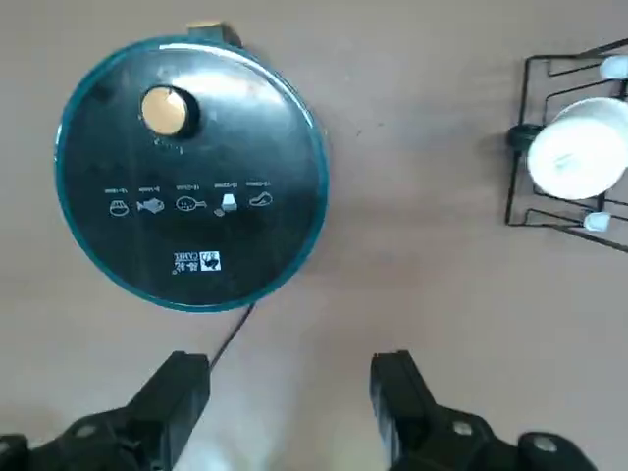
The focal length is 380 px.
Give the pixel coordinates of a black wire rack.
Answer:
(520, 177)

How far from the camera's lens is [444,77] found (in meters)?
0.504

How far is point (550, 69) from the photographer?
1.624 ft

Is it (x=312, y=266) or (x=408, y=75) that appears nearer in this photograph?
(x=408, y=75)

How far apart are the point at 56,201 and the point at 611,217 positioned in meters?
0.811

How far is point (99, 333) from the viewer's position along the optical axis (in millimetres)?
610

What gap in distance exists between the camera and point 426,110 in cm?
51.5

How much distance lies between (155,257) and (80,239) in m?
0.061

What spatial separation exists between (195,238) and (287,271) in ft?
0.248

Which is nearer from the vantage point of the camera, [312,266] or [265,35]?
[265,35]

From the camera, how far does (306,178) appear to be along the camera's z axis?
0.285 m

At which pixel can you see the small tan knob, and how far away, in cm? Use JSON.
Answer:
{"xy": [168, 110], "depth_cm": 25.3}

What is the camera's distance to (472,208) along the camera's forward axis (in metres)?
0.546

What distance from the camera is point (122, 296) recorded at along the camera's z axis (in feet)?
1.948

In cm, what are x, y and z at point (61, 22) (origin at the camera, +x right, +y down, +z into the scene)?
(-33.8, -28.8, 49.8)

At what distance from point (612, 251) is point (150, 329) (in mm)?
717

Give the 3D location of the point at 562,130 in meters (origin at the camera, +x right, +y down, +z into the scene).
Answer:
(0.252, -0.112, 0.386)

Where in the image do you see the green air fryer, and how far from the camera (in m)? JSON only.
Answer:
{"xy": [191, 172], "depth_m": 0.283}

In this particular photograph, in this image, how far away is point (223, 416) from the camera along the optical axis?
64.4cm

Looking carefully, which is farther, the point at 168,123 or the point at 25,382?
the point at 25,382
